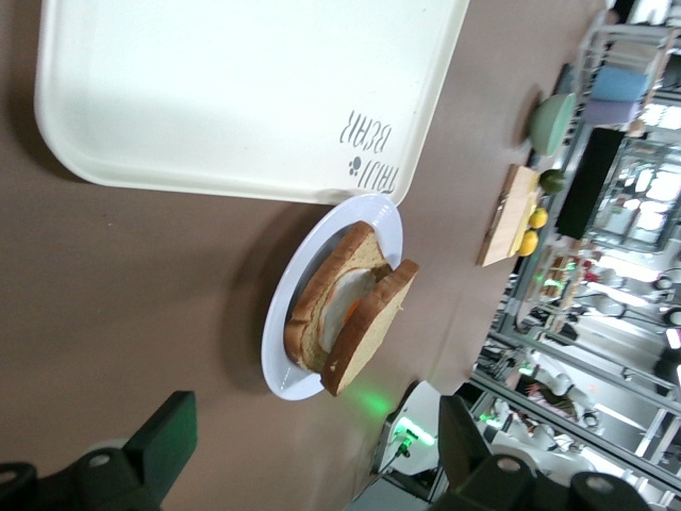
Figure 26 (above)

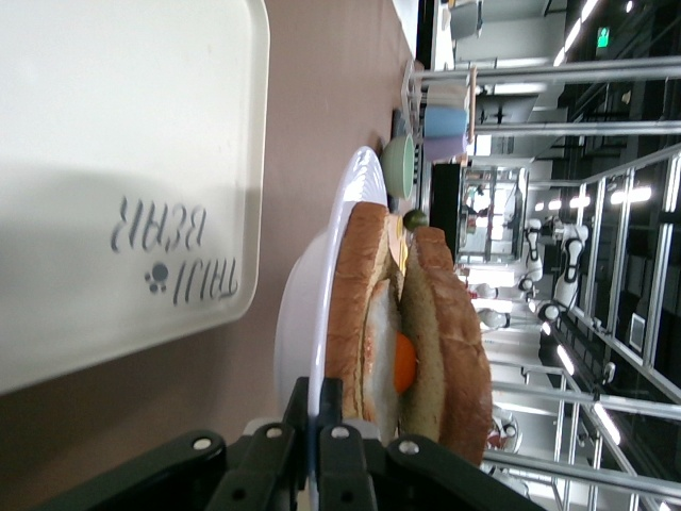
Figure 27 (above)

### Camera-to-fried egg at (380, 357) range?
19.6cm

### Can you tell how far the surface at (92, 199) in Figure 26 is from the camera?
21.5cm

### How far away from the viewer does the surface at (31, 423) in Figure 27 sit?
18.6cm

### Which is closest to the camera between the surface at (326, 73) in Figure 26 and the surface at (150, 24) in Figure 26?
the surface at (150, 24) in Figure 26

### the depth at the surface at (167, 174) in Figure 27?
25.8cm

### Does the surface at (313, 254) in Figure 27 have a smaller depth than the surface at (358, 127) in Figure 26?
yes

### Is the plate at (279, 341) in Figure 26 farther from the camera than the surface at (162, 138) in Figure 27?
yes

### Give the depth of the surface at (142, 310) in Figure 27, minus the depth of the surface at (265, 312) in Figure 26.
-12.4cm

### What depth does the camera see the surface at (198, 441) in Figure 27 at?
11.1cm

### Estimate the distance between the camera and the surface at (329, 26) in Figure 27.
52.0cm

